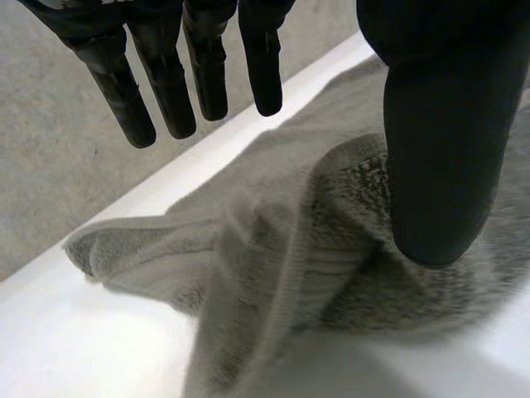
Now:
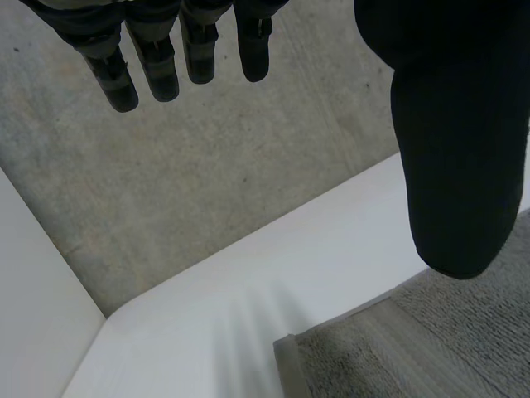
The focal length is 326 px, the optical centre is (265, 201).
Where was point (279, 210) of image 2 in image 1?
[138, 176]
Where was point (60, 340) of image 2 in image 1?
out of view
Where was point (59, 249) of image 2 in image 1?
out of view
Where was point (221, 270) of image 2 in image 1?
hidden
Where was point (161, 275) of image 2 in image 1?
[21, 259]
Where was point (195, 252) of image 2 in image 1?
[55, 230]
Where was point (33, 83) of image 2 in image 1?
out of view
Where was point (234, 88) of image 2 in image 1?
[64, 57]
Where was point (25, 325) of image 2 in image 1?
out of view
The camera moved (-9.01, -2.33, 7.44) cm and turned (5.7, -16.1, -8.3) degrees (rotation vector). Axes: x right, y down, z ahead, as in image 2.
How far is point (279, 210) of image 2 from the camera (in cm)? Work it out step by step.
Same point in image 1: (138, 176)
Lens distortion: small
Without the rotation = (138, 176) rotated by (-5.7, 16.1, 8.3) degrees = (238, 199)
Parallax in x = 238 - 279 = -41 px
Pixels from centre = 238 - 265 = -27 px
Depth = (focal length × move right - pixels from centre × move ahead) / parallax = (326 × (-9.01) - (-27) × 7.44) / (-41) = (-2937.26 - (-200.88)) / (-41) = -2736.38 / (-41) = 66.7 cm
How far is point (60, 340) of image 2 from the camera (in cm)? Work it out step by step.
Same point in image 1: out of view, so can't triangulate
Estimated depth ≈ 46.0 cm
